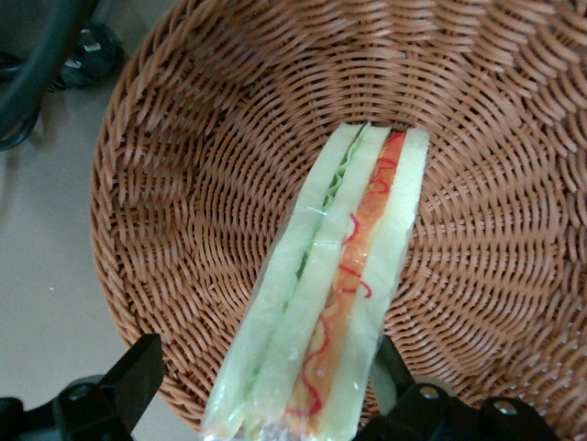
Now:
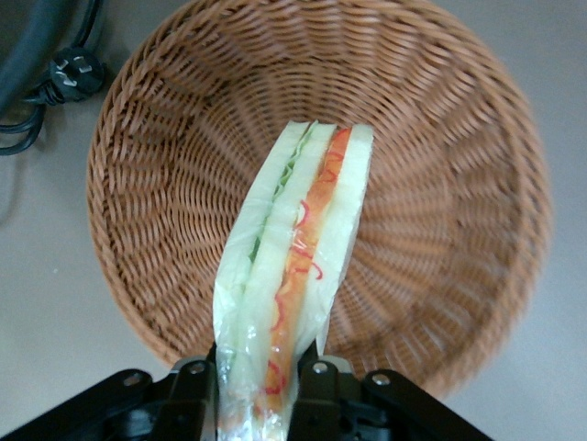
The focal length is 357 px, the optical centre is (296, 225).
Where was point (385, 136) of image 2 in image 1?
[476, 143]
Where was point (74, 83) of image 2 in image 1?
[78, 64]
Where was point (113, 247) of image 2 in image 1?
[121, 273]
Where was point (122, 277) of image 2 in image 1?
[131, 308]
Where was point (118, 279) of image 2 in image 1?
[126, 313]
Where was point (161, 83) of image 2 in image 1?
[190, 65]
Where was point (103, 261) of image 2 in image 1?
[108, 289]
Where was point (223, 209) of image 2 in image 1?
[259, 226]
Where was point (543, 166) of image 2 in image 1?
out of view
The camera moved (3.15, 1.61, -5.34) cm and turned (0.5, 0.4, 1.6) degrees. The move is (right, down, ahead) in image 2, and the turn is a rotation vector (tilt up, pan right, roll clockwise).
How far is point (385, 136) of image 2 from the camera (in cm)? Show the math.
In image 1: (476, 143)
Lens distortion: small
With the camera's turn undone = (476, 143) rotated by (-0.5, -0.4, -1.6) degrees = (470, 142)
Parallax in x = 470 - 385 = 85 px
Pixels from centre = 470 - 296 = 174 px
Depth = (focal length * move right - pixels from centre * move ahead) / parallax = (357 * 3.15 - 174 * (-5.34)) / 85 = (1124.55 - (-929.16)) / 85 = 2053.71 / 85 = 24.2 cm
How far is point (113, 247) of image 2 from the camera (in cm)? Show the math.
In image 1: (121, 273)
Lens distortion: small
With the camera's turn undone = (121, 273) rotated by (-0.5, -0.4, -1.6) degrees = (119, 281)
Parallax in y = 281 - 247 = 34 px
Pixels from centre = 281 - 225 = 56 px
Depth = (focal length * move down - pixels from centre * move ahead) / parallax = (357 * 1.61 - 56 * (-5.34)) / 34 = (574.77 - (-299.04)) / 34 = 873.81 / 34 = 25.7 cm
